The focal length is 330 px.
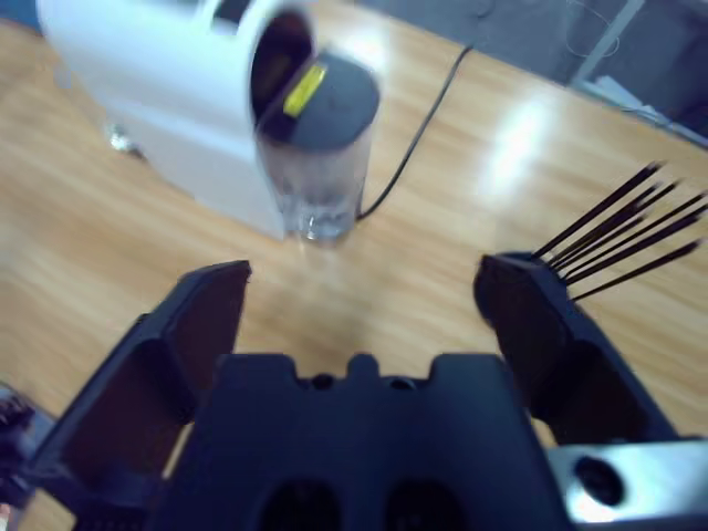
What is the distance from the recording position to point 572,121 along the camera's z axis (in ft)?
1.569

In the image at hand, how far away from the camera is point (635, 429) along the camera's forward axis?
0.060 m

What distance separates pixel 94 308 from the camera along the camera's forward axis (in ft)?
1.171

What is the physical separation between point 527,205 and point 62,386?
57.1cm

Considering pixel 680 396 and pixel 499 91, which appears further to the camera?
pixel 499 91

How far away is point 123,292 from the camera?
14.34 inches

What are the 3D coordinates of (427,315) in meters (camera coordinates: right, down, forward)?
(0.074, 0.040, 0.375)

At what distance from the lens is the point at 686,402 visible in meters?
0.358

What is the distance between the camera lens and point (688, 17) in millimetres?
1832

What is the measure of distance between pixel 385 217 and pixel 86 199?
0.367 meters

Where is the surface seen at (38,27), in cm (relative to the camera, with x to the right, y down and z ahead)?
(-51.8, -40.4, 48.4)

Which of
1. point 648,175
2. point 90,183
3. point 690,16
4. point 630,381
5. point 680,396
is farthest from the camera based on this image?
point 690,16

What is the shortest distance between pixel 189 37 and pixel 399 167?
0.277 m

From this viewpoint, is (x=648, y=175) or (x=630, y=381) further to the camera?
(x=648, y=175)

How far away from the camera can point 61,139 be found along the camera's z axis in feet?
1.390

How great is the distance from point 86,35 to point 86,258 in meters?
0.241

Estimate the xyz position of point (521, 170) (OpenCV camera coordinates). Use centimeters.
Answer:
(21.5, -14.9, 44.5)

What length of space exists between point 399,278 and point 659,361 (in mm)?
314

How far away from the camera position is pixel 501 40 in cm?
162.9

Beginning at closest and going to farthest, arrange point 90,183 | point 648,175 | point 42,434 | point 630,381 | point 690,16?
point 630,381
point 648,175
point 42,434
point 90,183
point 690,16

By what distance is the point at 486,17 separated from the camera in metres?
1.682

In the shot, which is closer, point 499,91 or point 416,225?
point 416,225

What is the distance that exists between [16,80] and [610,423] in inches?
29.81
